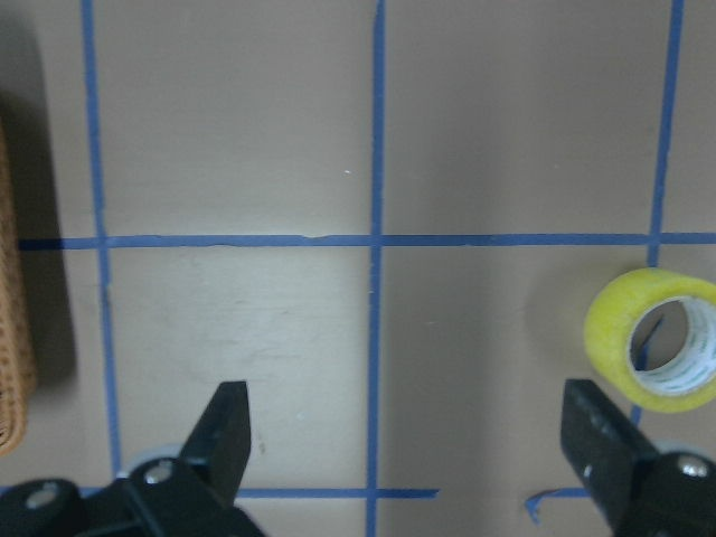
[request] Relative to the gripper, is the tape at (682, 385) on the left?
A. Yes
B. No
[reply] B
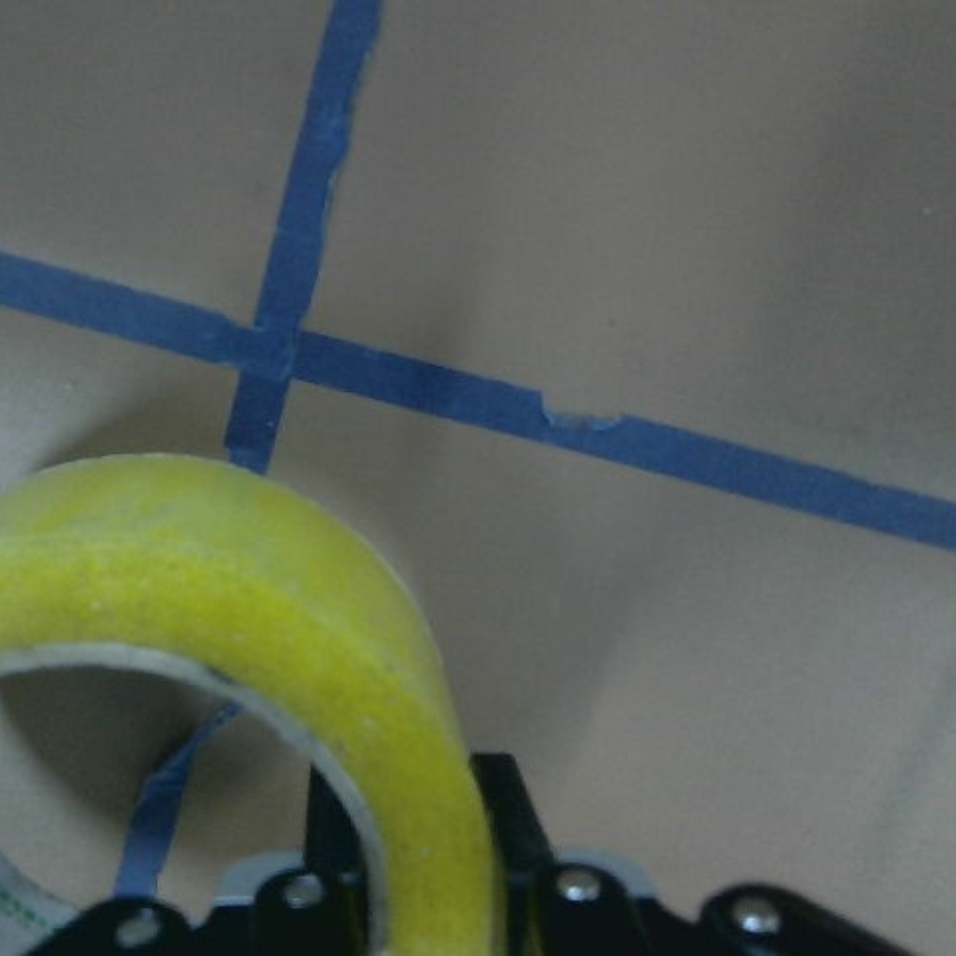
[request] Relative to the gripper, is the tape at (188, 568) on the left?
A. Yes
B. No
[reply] A
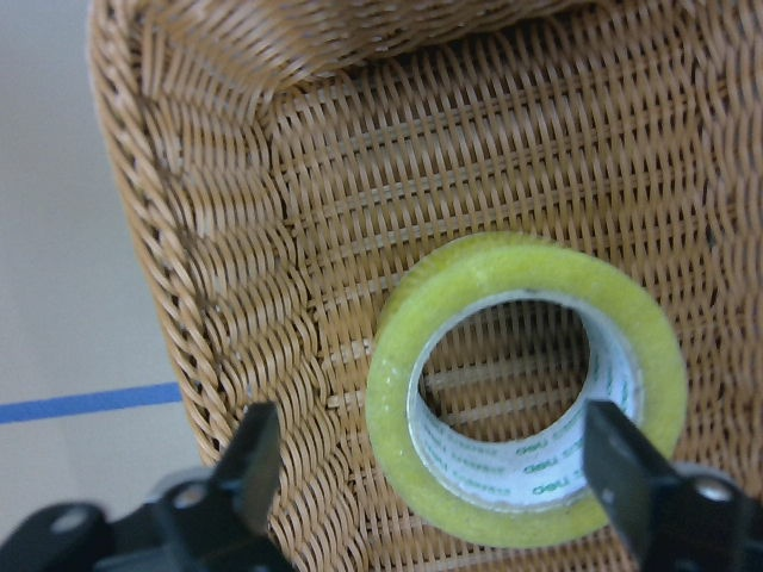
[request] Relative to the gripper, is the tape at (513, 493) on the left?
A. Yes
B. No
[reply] B
